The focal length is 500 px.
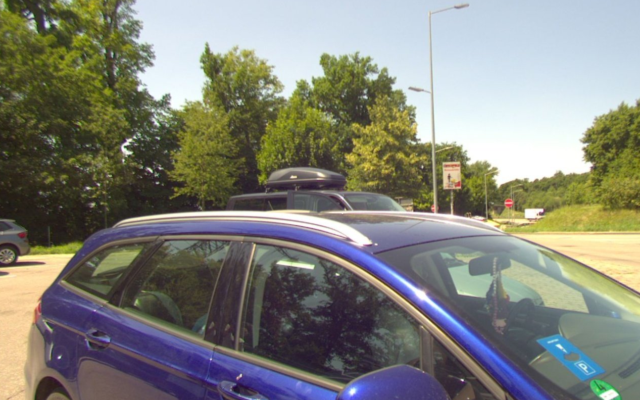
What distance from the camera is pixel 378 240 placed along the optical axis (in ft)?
8.44

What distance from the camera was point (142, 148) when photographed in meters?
40.3

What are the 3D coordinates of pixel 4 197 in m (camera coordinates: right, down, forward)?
(-16.53, -0.10, 27.87)

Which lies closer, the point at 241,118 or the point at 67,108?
the point at 67,108

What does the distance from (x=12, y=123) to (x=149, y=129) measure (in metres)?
14.1

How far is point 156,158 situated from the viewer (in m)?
38.3

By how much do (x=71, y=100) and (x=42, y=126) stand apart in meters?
3.89

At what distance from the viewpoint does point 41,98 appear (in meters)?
27.1

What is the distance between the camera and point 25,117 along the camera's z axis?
1021 inches

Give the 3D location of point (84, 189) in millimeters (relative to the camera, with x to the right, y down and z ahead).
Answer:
(-13905, -610, 31104)

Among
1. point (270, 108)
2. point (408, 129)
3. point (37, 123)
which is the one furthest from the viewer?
point (270, 108)

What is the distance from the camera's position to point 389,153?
79.3 ft

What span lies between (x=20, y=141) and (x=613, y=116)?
4690cm

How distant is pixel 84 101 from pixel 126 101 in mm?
3601

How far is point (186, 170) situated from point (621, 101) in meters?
40.1

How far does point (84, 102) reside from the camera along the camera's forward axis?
1276 inches

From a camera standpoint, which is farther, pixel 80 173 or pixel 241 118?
pixel 241 118

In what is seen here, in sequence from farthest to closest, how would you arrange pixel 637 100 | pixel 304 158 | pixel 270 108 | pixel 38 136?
pixel 270 108 > pixel 637 100 > pixel 304 158 > pixel 38 136

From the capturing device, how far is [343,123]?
7352cm

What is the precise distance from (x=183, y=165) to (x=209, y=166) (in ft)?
6.97

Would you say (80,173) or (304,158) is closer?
(80,173)

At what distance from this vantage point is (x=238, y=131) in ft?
154

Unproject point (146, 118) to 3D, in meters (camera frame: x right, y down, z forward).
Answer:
(-13.79, -6.33, 41.61)
